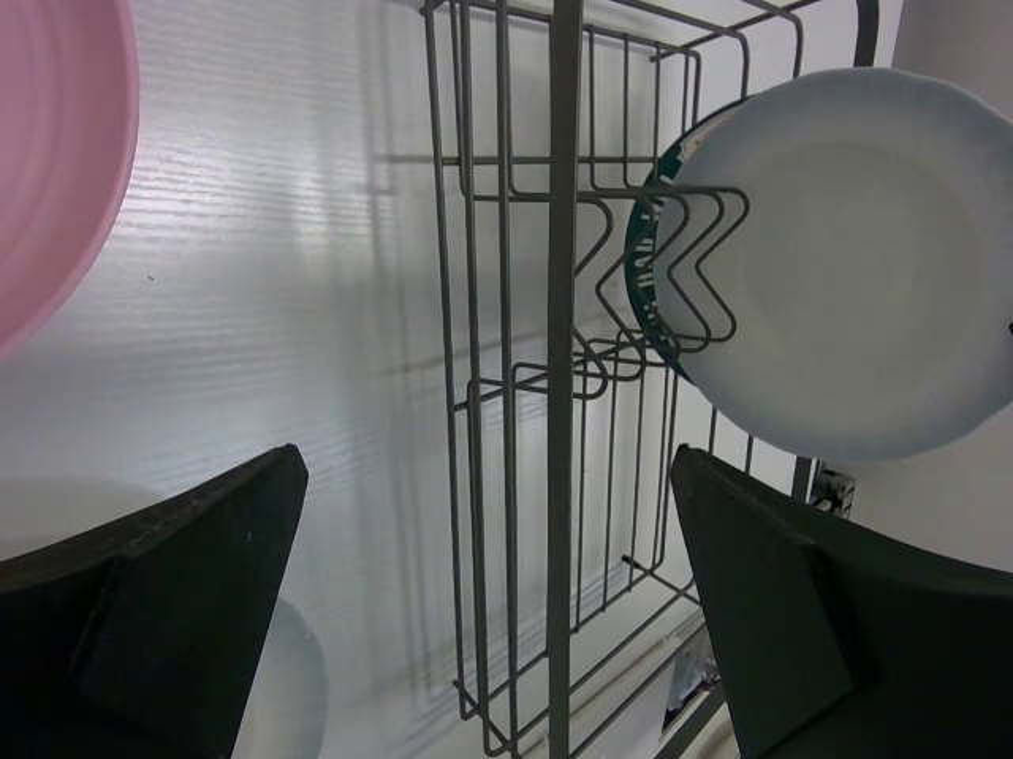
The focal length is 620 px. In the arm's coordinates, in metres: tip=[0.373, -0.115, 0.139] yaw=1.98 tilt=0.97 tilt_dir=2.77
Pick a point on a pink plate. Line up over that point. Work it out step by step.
Pink plate: at (68, 54)
Where the gripper would land: (250, 372)
Offset right in the picture ≈ -0.046 m
Offset up in the picture ≈ 0.102 m
Picture right, in the arm's axes = (cos(yaw), sin(yaw)) = (cos(1.98), sin(1.98)) = (-0.398, 0.917)
Picture up, in the arm's axes = (-sin(yaw), cos(yaw)) = (-0.917, -0.398)
Move = offset right × picture right + offset up × picture up = -0.046 × (-0.398, 0.917) + 0.102 × (-0.917, -0.398) = (-0.075, -0.083) m
New position = tip + move = (0.373, -0.115) + (-0.075, -0.083) = (0.298, -0.198) m
Length of the move = √((-0.075)² + (-0.083)²) = 0.112 m
Already lined up (within 0.02 m)? 0.112 ≥ 0.02, so no
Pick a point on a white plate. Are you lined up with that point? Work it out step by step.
White plate: at (863, 277)
Where the gripper would land: (250, 372)
Offset right in the picture ≈ 0.251 m
Offset up in the picture ≈ 0.028 m
Picture right, in the arm's axes = (cos(yaw), sin(yaw)) = (cos(1.98), sin(1.98)) = (-0.398, 0.917)
Picture up, in the arm's axes = (-sin(yaw), cos(yaw)) = (-0.917, -0.398)
Move = offset right × picture right + offset up × picture up = 0.251 × (-0.398, 0.917) + 0.028 × (-0.917, -0.398) = (-0.126, 0.219) m
New position = tip + move = (0.373, -0.115) + (-0.126, 0.219) = (0.247, 0.104) m
Length of the move = √((-0.126)² + 0.219²) = 0.253 m
Lined up (within 0.02 m)? 0.253 ≥ 0.02, so no
